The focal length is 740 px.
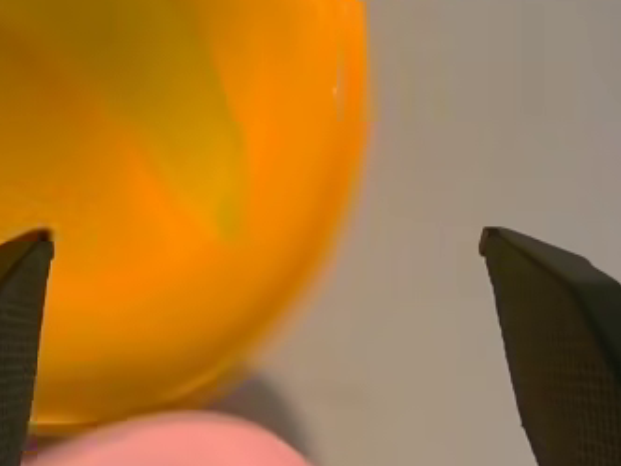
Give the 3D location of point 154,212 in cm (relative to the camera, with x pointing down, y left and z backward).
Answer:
(-0.6, 4.9, -22.4)

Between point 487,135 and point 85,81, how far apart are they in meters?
0.20

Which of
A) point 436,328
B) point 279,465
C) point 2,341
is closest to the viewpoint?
point 2,341

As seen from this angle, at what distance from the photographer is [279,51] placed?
252mm

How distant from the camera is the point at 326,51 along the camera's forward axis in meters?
0.27

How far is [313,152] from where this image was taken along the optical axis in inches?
10.43

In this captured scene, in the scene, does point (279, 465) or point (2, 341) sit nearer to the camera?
point (2, 341)

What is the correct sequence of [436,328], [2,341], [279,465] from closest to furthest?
[2,341]
[279,465]
[436,328]

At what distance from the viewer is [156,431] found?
8.94 inches

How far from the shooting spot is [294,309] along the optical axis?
27.0 cm

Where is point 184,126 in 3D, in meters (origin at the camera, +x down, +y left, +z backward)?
(-0.034, 0.040, -0.228)

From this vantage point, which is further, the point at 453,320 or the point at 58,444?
the point at 453,320

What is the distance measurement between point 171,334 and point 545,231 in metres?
0.23

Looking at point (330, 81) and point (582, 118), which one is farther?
point (582, 118)

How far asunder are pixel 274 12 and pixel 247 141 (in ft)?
0.15

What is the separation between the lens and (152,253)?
0.23 m

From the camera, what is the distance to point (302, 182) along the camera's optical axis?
0.26 metres

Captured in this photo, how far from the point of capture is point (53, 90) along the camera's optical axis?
0.20m

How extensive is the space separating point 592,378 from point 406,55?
0.735 ft

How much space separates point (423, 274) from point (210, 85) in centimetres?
13.5

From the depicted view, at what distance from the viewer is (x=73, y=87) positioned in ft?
0.66

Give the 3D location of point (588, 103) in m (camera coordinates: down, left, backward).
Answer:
(-0.068, -0.144, -0.408)
